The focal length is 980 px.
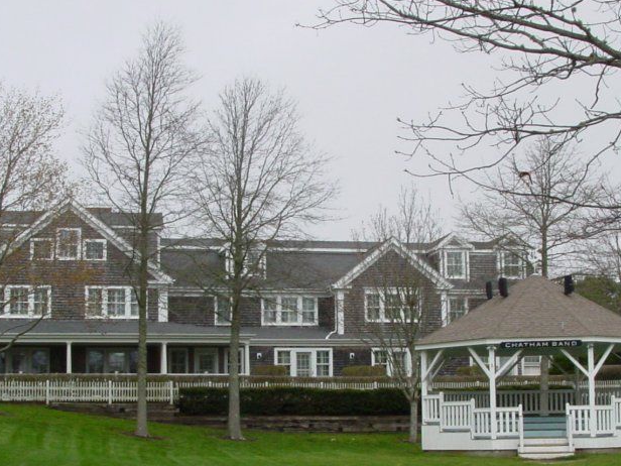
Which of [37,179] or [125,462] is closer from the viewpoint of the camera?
[125,462]

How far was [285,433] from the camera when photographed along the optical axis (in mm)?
34391

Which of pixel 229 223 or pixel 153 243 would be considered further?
pixel 153 243

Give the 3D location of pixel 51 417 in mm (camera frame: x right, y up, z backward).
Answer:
(-8979, -6381, -33452)

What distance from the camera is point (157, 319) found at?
4477cm

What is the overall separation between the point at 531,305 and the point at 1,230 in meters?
17.1

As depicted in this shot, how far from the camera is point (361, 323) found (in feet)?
130

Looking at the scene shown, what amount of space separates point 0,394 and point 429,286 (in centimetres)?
1711

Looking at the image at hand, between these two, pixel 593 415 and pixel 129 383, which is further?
pixel 129 383

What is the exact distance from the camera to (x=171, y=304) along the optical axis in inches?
1819

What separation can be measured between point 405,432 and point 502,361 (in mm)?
11089

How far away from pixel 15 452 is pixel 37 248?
14335mm

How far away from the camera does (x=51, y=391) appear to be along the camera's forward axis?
124 ft

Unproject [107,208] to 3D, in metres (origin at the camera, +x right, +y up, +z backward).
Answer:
(-7.09, 0.85, -34.21)

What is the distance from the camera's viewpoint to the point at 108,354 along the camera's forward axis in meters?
43.6

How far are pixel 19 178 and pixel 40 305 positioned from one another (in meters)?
5.25

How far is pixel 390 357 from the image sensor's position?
3346 cm

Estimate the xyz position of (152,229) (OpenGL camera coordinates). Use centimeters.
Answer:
(-513, 10, -3178)

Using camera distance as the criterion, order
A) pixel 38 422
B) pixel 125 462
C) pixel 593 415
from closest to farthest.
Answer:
pixel 125 462
pixel 593 415
pixel 38 422

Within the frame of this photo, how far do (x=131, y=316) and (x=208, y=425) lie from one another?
992cm

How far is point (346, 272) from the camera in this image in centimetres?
4950

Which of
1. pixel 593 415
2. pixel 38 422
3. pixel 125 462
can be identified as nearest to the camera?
pixel 125 462

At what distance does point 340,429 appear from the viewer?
35241mm
